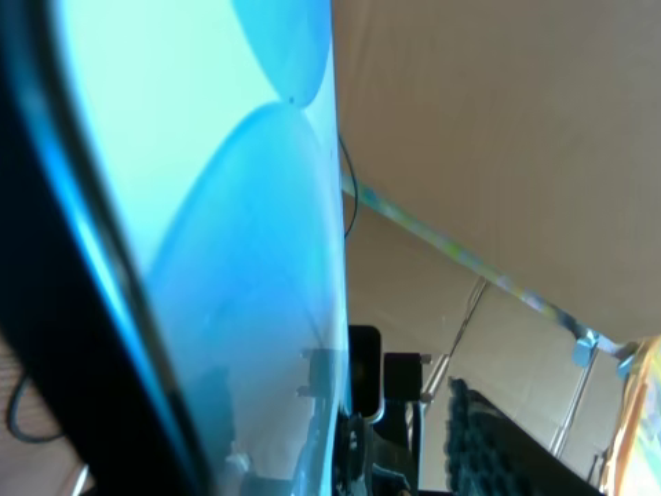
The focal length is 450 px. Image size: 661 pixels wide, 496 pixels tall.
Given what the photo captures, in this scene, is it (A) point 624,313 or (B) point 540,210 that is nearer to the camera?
(B) point 540,210

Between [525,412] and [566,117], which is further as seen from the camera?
[525,412]

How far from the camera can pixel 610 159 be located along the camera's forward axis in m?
0.600

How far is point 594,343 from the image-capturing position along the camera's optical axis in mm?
1063

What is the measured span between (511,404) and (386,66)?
77.6cm

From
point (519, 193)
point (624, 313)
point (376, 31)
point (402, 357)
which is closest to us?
point (402, 357)

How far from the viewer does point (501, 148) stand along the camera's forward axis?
69.6 cm

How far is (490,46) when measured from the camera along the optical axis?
0.555 meters

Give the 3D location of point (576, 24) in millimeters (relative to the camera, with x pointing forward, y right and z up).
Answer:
(475, 270, 246)

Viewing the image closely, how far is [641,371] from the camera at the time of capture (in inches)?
40.69

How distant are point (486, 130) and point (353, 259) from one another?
0.449m

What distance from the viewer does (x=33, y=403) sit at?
1.200 feet

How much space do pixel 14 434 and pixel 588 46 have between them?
26.48 inches

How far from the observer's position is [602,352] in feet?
3.480

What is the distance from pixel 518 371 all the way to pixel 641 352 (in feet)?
1.104

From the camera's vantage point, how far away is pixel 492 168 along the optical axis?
749 millimetres

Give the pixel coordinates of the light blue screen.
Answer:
[186, 276]

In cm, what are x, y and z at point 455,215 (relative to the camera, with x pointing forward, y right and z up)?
(94.0, 26.5, 6.9)
